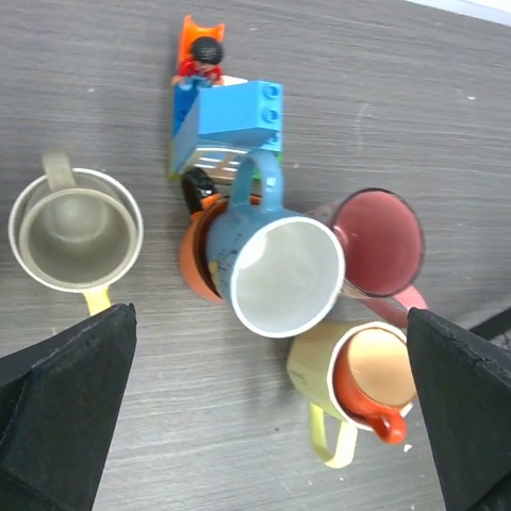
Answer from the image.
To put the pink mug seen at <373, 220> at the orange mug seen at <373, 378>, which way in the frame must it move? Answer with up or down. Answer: down
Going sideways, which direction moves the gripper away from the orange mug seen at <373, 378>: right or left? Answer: left
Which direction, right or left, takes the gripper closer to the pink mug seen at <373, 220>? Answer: right
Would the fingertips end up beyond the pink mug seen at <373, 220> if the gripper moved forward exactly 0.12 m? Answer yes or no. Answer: no
